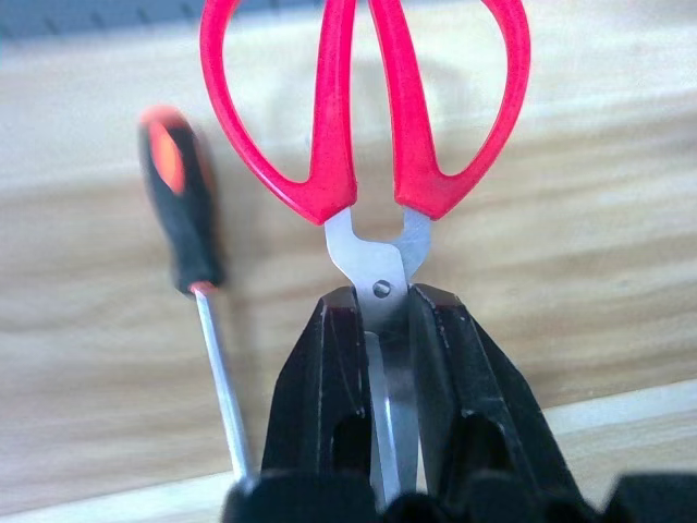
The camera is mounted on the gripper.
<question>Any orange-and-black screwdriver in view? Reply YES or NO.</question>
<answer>YES</answer>
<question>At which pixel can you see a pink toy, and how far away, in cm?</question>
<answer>This photo doesn't show any pink toy.</answer>
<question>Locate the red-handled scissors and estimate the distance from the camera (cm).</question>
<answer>(326, 143), 10.0 cm</answer>
